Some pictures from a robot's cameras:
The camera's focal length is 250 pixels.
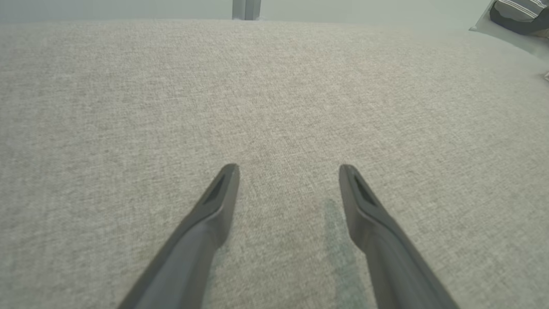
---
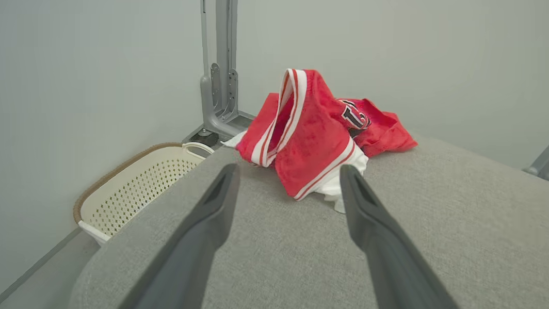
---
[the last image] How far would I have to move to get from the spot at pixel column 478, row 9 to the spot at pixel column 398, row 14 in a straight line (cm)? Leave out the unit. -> 16.5
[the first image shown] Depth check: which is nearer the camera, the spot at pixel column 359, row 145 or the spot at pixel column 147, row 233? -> spot at pixel column 147, row 233
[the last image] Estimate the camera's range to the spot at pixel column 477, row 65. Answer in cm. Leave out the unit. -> 56.4
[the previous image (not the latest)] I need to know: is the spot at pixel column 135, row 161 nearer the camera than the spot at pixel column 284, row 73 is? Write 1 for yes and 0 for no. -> 1
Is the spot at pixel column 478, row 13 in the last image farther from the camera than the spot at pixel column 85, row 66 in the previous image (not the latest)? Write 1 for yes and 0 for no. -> 1
